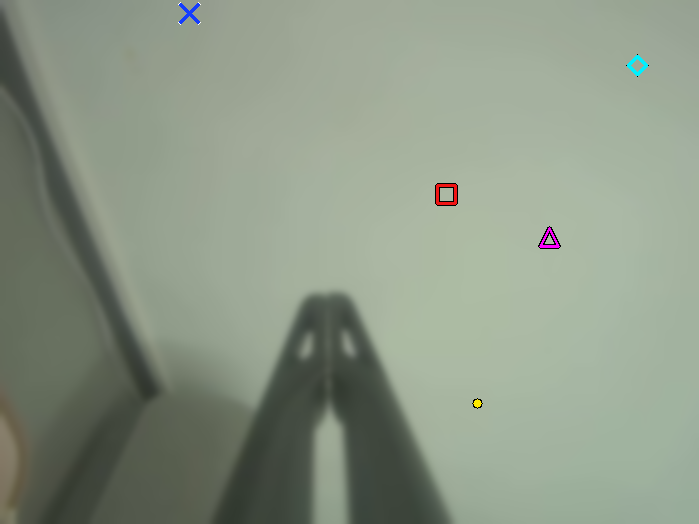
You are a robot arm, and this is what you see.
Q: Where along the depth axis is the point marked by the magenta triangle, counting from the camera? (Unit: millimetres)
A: 697
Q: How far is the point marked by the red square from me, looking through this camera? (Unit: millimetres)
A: 662
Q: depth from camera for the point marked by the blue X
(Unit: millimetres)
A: 535
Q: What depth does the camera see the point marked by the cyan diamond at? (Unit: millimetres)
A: 567
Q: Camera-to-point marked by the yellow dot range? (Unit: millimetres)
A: 891
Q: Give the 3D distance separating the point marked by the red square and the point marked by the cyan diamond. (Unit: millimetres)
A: 313
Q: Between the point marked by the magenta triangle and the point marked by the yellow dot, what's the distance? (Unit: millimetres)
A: 410
